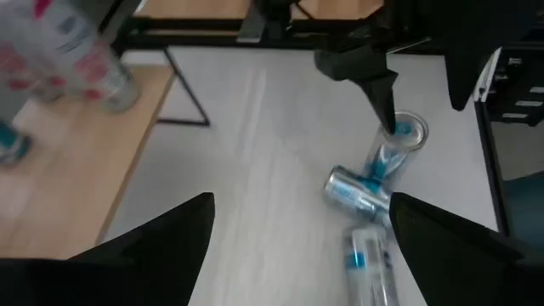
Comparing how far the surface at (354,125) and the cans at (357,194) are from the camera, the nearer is the cans at (357,194).
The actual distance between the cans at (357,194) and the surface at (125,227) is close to 35.4 centimetres.
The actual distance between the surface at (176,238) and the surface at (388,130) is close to 26.0 centimetres.
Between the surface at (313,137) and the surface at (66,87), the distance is 34.9 centimetres.
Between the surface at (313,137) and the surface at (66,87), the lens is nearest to the surface at (66,87).
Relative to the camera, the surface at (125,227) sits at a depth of 42.7 centimetres.
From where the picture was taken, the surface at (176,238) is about 7.5 centimetres away.
